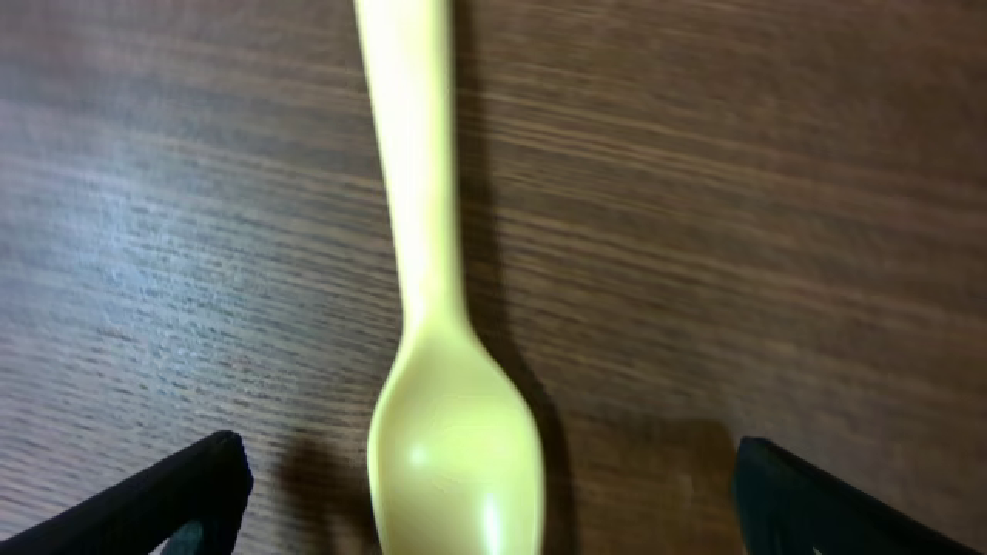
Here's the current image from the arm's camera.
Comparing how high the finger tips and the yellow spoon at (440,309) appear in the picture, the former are lower.
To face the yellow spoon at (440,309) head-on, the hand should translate 1.0 centimetres left and 2.1 centimetres up.
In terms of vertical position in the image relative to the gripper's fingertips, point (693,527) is further down.
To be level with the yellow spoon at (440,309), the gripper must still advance 2.0 centimetres.
